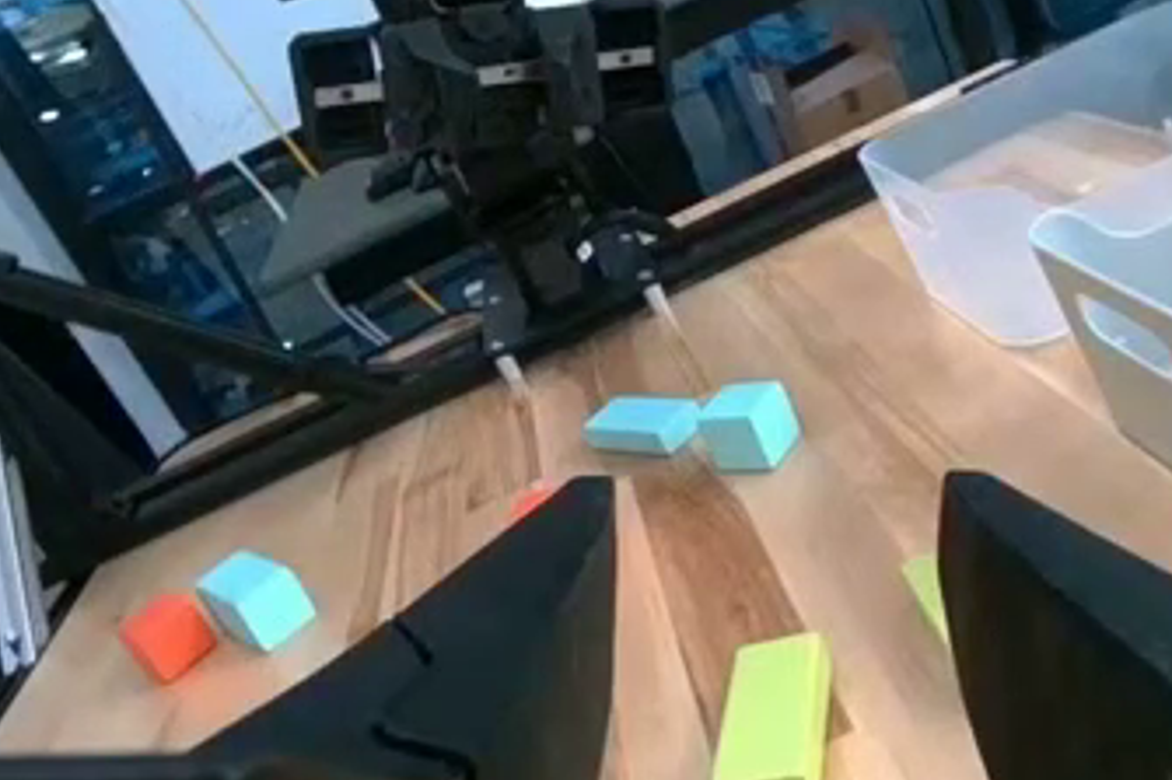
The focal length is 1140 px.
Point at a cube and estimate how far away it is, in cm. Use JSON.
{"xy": [162, 634], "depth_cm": 56.7}
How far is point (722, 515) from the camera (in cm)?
49.4
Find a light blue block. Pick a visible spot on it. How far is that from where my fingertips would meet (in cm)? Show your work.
Where the fingertips would meet: pixel (798, 517), depth ≈ 10.9 cm
Light blue block: pixel (257, 599), depth ≈ 55.3 cm
Ahead = object depth − fingertip depth = 55.3 − 10.9 = 44.4 cm
Right of the fingertips ≈ -22.2 cm
Down from the fingertips ≈ 11.7 cm
Distance = √(ahead² + right² + down²) = √(44.4² + (-22.2)² + 11.7²) = 51.0 cm
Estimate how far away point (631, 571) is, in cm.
48.4
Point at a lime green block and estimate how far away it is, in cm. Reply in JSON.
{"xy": [771, 760], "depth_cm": 32.9}
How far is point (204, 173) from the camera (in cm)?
325.8
